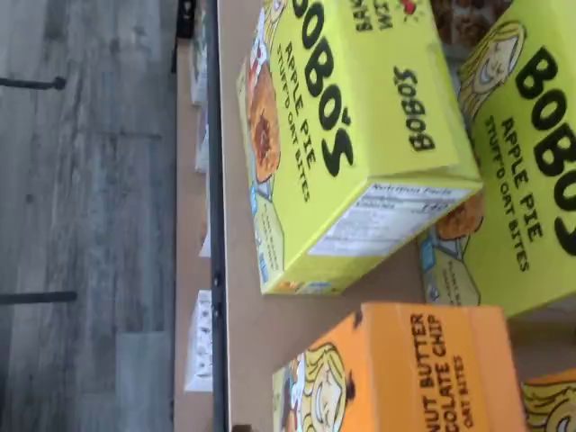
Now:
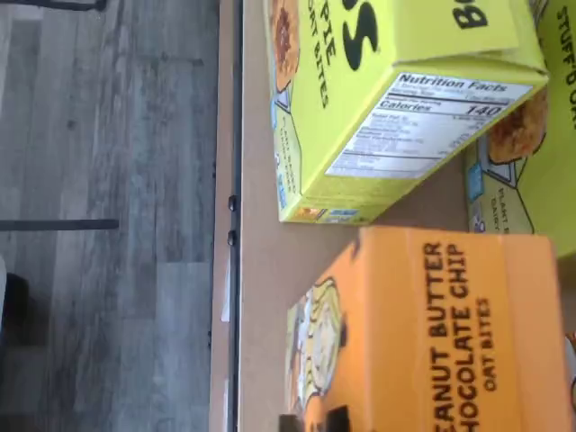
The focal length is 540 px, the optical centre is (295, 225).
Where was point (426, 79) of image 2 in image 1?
[391, 187]
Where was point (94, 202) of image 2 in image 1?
[53, 275]
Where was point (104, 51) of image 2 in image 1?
[63, 127]
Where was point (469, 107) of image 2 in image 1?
[424, 204]
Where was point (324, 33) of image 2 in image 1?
[304, 144]
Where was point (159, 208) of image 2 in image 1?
[119, 278]
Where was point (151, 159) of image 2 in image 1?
[110, 230]
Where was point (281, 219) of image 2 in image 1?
[263, 291]
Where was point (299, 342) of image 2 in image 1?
[292, 401]
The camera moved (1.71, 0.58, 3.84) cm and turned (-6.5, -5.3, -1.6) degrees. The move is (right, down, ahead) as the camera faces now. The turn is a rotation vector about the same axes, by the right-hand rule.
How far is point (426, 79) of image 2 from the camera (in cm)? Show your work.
Match in image 1: (391, 187)
Lens distortion: small
With the camera's turn undone = (391, 187) rotated by (6.5, 5.3, 1.6) degrees = (447, 127)
Parallax in y = 127 − 79 = 48 px
Pixels from centre = 127 − 225 = -98 px
Depth = (focal length × move down − pixels from centre × move ahead) / parallax = (540 × 0.58 − (-98) × 3.84) / 48 = (313.2 − (-376.32)) / 48 = 689.52 / 48 = 14.4 cm
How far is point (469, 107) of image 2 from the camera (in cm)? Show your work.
Match in image 1: (424, 204)
Lens distortion: small
With the camera's turn undone = (424, 204) rotated by (6.5, 5.3, 1.6) degrees = (481, 145)
Parallax in y = 145 − 107 = 38 px
Pixels from centre = 145 − 225 = -80 px
Depth = (focal length × move down − pixels from centre × move ahead) / parallax = (540 × 0.58 − (-80) × 3.84) / 38 = (313.2 − (-307.2)) / 38 = 620.4 / 38 = 16.3 cm
